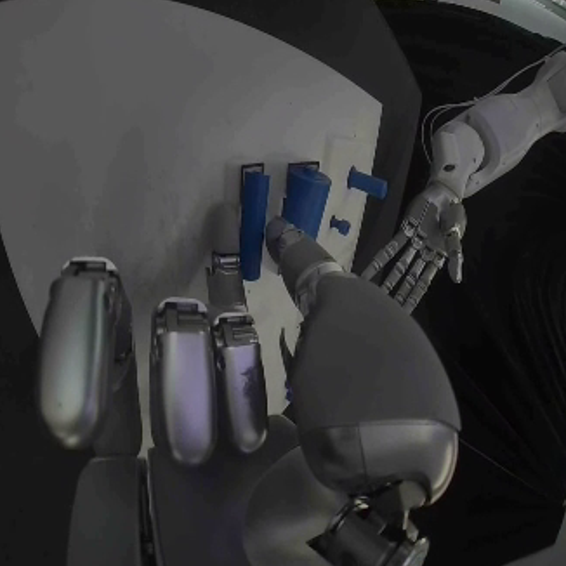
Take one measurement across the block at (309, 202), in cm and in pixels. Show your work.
True span ≈ 2.6 cm
Edges: (288, 197), (325, 206)
Span in the image = √((325 − 288)² + (206 − 197)²) = 38 px
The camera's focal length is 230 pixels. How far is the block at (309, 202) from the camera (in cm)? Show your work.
Depth = focal length × true span / span in the image = 230 × 2.6 / 38 = 15.7 cm
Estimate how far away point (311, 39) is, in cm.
15.1
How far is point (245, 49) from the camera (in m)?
0.116
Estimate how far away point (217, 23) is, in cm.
9.7
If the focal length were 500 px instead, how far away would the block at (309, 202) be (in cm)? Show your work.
Depth = focal length × true span / span in the image = 500 × 2.6 / 38 = 34.2 cm
